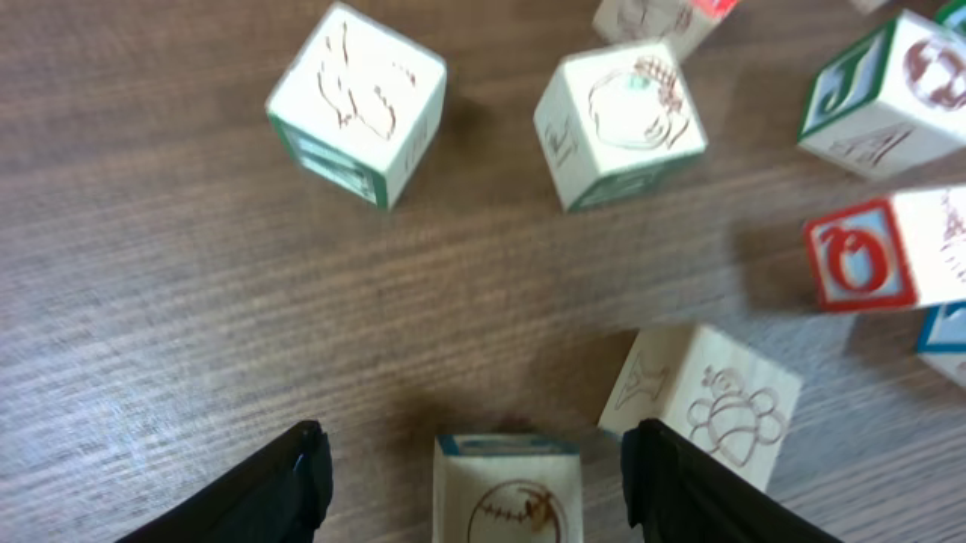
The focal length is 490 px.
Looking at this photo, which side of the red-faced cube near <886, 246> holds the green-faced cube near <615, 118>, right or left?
left
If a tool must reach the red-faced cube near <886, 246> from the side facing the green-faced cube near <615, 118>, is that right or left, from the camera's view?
left
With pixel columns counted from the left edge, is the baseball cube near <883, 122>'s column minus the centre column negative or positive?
positive
